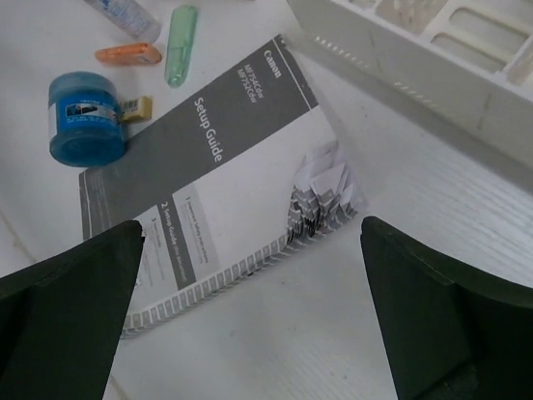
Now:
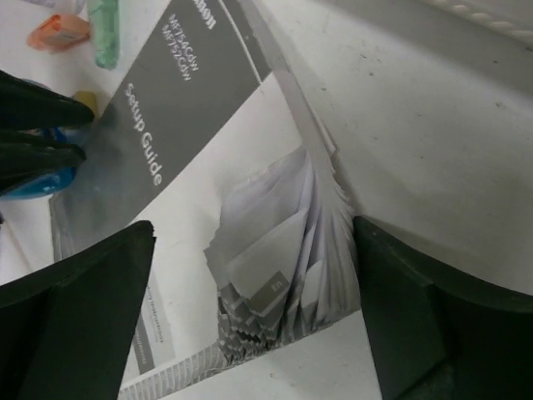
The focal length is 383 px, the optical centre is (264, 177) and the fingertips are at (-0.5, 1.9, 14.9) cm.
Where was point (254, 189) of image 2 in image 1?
[320, 151]
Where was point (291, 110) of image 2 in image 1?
[329, 123]
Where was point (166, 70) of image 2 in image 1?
[237, 94]
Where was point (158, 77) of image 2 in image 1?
[228, 97]
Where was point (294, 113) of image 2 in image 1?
[331, 125]
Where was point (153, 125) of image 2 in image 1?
[218, 124]
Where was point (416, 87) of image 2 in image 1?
[388, 125]
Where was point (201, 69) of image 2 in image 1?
[265, 97]
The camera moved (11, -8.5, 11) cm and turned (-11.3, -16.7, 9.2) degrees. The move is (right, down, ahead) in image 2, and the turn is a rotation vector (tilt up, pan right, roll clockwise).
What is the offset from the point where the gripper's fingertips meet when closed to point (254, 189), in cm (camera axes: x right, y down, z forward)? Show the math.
Match in image 1: (320, 151)
Lens distortion: small
Without the rotation = (320, 151) rotated by (11.3, 16.7, -9.2) degrees = (435, 47)
Disparity in x = 435 - 254 = 181 px
Pixels from centre = 435 - 264 = 171 px
Depth = (focal length * move right - pixels from centre * move ahead) / disparity = (383 * 11 - 171 * 11) / 181 = (4213 - 1881) / 181 = 2332 / 181 = 12.9 cm
Right of the camera = (x - centre x) * depth / focal length = (254 - 264) * 12.9 / 383 = -0.3 cm
Down from the camera = (y - centre y) * depth / focal length = (189 - 177) * 12.9 / 383 = 0.4 cm
Offset = (right, down, depth) - fingertips = (-0.3, 0.4, 12.9) - (-0.5, 1.9, 14.9) = (0.2, -1.5, -2.0) cm
Would closing now pinch that exact spot? no
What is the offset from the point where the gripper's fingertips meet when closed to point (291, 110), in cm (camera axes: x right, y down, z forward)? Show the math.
Match in image 1: (329, 123)
Lens distortion: small
Without the rotation = (329, 123) rotated by (11.3, 16.7, -9.2) degrees = (443, 11)
Disparity in x = 443 - 291 = 152 px
Pixels from centre = 443 - 264 = 179 px
Depth = (focal length * move right - pixels from centre * move ahead) / disparity = (383 * 11 - 179 * 11) / 152 = (4213 - 1969) / 152 = 2244 / 152 = 14.8 cm
Right of the camera = (x - centre x) * depth / focal length = (291 - 264) * 14.8 / 383 = 1.0 cm
Down from the camera = (y - centre y) * depth / focal length = (110 - 177) * 14.8 / 383 = -2.6 cm
Offset = (right, down, depth) - fingertips = (1.0, -2.6, 14.8) - (-0.5, 1.9, 14.9) = (1.5, -4.5, -0.1) cm
Would closing now pinch that exact spot? no
